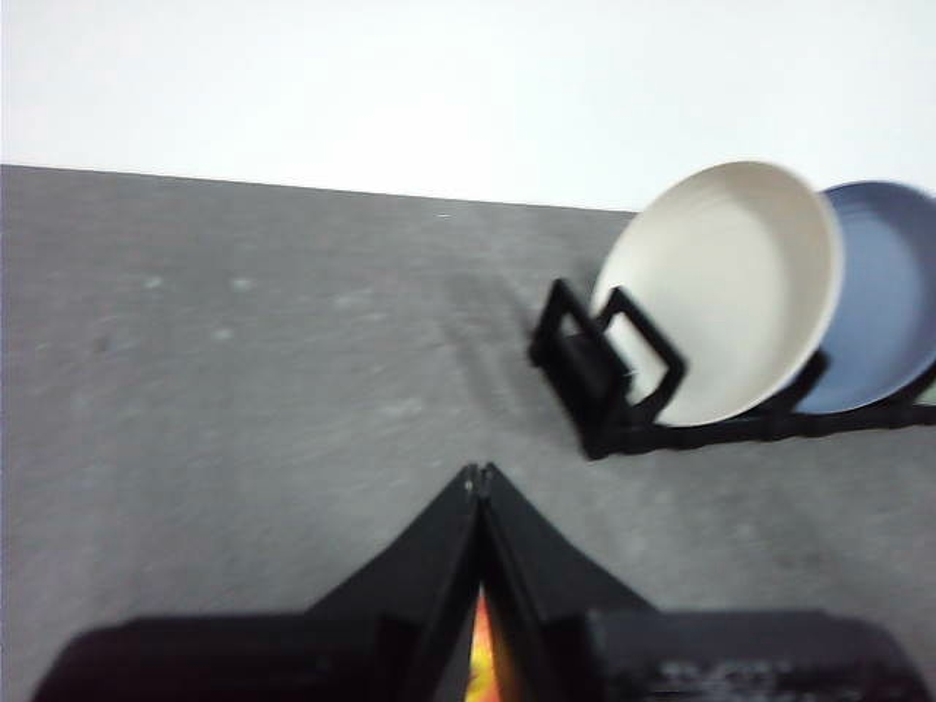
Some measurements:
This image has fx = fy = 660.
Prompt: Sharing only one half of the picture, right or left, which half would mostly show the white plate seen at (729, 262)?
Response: Right

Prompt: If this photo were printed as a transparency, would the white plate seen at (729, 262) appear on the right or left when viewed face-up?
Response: Right

